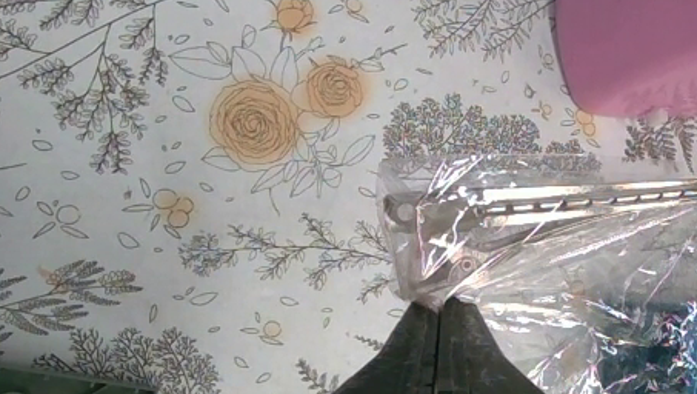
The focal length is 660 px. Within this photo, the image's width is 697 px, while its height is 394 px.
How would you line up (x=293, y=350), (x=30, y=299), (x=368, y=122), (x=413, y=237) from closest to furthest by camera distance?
(x=413, y=237), (x=30, y=299), (x=293, y=350), (x=368, y=122)

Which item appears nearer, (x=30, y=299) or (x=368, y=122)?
(x=30, y=299)

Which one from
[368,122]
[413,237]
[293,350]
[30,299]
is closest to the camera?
[413,237]

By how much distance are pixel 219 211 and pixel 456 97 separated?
0.426 feet

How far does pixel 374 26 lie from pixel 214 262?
13.6cm

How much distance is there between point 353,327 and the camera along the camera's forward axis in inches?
12.22

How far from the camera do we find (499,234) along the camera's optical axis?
0.453 ft

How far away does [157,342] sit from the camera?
0.947 ft

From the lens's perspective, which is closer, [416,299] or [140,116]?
[416,299]

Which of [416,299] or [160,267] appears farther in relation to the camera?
[160,267]

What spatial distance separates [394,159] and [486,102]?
61 millimetres

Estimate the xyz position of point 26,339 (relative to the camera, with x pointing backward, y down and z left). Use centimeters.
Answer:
(-27.7, 5.6, 12.4)

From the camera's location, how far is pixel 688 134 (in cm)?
37.7

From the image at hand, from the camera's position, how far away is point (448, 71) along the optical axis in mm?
339

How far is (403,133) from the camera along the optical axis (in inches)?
12.93

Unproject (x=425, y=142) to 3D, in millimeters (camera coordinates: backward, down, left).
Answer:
(-331, -27, -39)

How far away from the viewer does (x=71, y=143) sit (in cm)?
29.0

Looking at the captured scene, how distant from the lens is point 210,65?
309 millimetres

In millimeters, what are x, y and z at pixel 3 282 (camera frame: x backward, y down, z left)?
(-278, 34, 132)

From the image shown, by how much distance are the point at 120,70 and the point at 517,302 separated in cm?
21.7

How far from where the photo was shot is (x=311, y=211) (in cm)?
31.2

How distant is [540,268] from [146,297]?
0.643 feet
